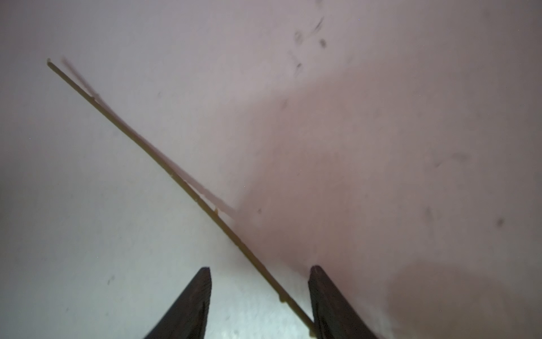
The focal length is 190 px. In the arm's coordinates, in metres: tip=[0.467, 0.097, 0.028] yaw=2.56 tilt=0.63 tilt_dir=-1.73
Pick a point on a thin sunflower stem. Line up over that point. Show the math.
Thin sunflower stem: pixel (173, 175)
Going straight down, the gripper lands at: (271, 264)
Offset right in the picture ≈ -0.074 m
Offset up in the picture ≈ 0.049 m
Picture right, in the arm's axes = (cos(yaw), sin(yaw)) = (cos(2.56), sin(2.56)) = (-0.836, 0.549)
Picture up, in the arm's axes = (-sin(yaw), cos(yaw)) = (-0.549, -0.836)
Move = offset right × picture right + offset up × picture up = -0.074 × (-0.836, 0.549) + 0.049 × (-0.549, -0.836) = (0.035, -0.082) m
Goal = tip + move = (0.467, 0.097) + (0.035, -0.082) = (0.502, 0.015) m
Distance to move = √(0.035² + (-0.082)²) = 0.089 m
Lined up to begin with (within 0.02 m)? 0.089 ≥ 0.02, so no
